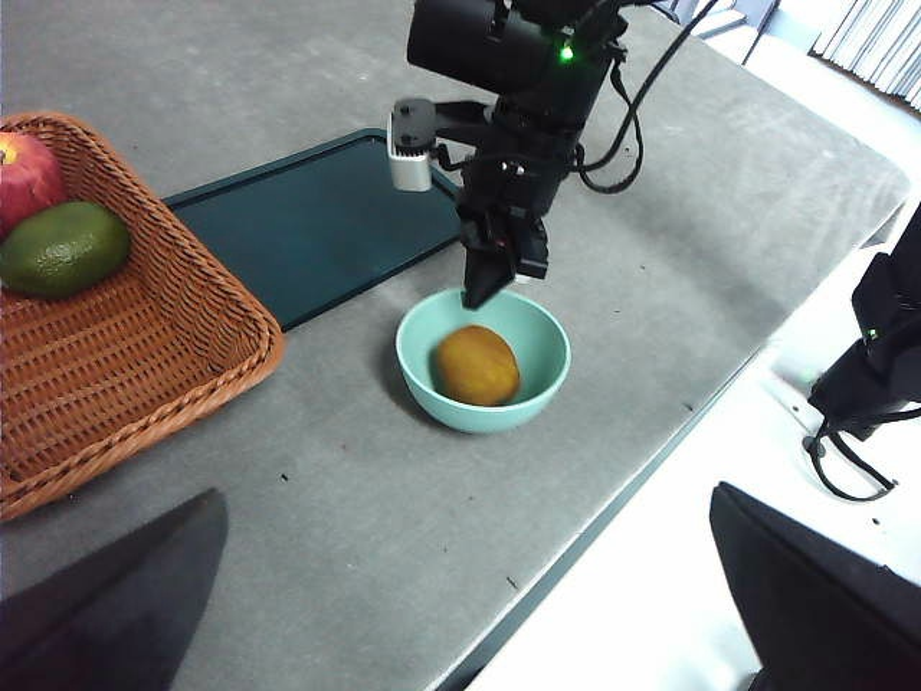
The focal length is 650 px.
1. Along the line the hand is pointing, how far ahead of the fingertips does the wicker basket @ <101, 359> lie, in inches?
11.6 in
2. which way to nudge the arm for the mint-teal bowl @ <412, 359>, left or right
left
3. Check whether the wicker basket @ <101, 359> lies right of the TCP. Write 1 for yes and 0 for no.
0
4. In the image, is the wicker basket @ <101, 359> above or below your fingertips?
above
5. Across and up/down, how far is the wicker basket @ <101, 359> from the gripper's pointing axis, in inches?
left by 9.6 in / down by 3.4 in
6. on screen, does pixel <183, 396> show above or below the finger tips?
above
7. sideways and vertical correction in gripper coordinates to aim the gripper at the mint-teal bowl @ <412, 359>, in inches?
left by 1.7 in / down by 3.9 in
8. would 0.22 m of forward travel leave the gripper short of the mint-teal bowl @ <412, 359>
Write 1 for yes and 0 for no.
1
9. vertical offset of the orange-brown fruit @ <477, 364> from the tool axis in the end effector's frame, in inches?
down by 4.0 in
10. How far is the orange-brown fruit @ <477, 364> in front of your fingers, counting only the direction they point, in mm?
318 mm
